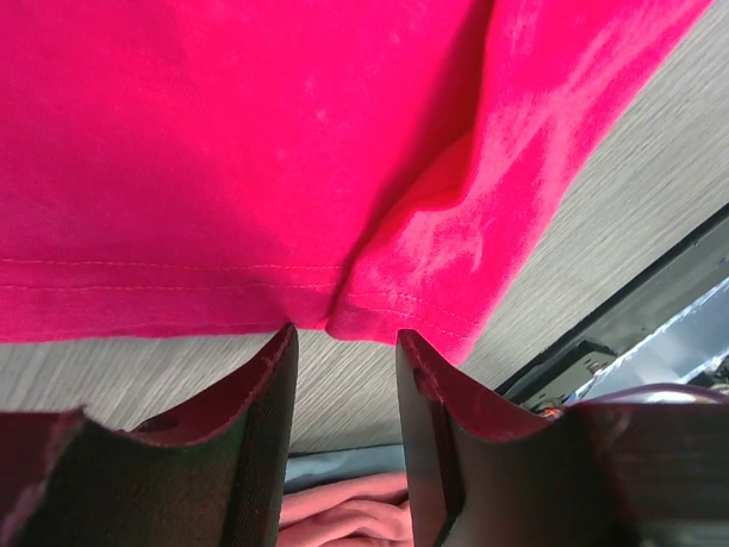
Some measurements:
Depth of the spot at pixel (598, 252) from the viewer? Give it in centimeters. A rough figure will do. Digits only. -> 22
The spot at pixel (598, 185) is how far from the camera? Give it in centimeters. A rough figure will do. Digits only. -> 17
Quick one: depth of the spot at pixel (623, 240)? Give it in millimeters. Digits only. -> 218
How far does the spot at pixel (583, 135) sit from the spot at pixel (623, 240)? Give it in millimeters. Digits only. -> 116
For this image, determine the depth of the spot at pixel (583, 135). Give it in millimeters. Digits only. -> 124
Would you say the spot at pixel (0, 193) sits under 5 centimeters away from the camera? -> No.
